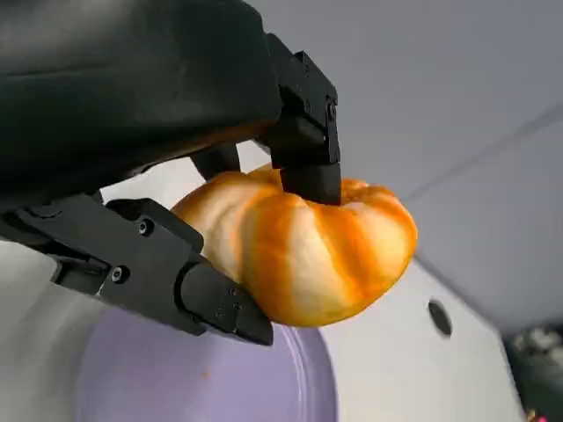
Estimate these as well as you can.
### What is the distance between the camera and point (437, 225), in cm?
Approximately 45.3 centimetres.

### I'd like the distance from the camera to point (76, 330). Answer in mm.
About 210 millimetres.

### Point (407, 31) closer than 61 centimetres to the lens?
yes

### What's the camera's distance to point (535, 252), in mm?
435 millimetres or so.

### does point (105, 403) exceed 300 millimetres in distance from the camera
no

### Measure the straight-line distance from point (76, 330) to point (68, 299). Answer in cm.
About 2.0 centimetres.

